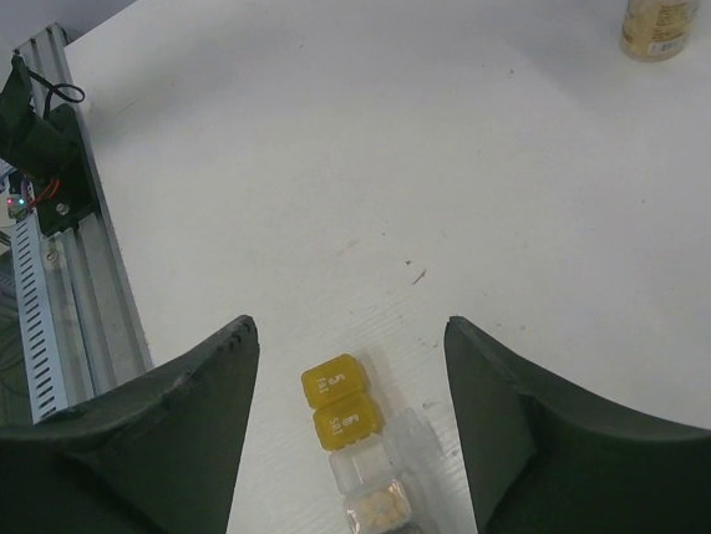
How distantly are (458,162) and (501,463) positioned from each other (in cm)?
35.2

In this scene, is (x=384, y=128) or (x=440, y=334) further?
(x=384, y=128)

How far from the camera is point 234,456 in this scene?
0.121m

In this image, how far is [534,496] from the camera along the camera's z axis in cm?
7.7

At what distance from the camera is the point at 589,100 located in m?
0.405

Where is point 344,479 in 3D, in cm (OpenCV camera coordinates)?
(-0.8, 14.6, 33.2)

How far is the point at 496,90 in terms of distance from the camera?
43.9 cm

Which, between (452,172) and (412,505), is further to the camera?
(452,172)

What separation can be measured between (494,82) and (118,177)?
408 mm

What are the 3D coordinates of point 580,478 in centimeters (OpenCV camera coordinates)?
(2.9, 2.7, 6.1)

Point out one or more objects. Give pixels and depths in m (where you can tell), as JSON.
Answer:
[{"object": "containers", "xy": [353, 410], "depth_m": 0.327}, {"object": "vial", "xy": [664, 11], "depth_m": 0.366}, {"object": "clear lid", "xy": [412, 441]}]

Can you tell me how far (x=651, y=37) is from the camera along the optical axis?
386mm

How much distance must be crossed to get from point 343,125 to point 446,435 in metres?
0.301

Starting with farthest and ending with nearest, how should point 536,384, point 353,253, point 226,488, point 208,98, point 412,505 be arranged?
point 208,98 → point 353,253 → point 412,505 → point 226,488 → point 536,384

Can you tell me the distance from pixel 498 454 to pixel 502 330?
10.24 inches

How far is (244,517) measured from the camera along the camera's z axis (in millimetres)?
341

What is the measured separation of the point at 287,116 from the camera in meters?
0.501

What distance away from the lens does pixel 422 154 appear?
0.431m
